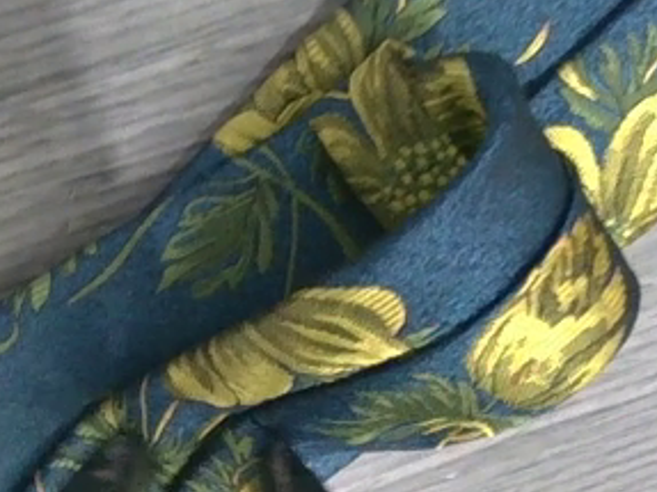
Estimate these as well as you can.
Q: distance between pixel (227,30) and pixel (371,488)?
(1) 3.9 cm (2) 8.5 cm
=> 2
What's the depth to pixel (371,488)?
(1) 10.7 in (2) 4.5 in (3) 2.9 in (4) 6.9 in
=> 4
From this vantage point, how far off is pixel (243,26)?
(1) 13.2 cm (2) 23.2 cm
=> 1
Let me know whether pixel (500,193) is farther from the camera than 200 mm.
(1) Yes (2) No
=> 2
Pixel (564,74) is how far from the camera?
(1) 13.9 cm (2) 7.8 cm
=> 1
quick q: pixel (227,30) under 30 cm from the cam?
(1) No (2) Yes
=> 2
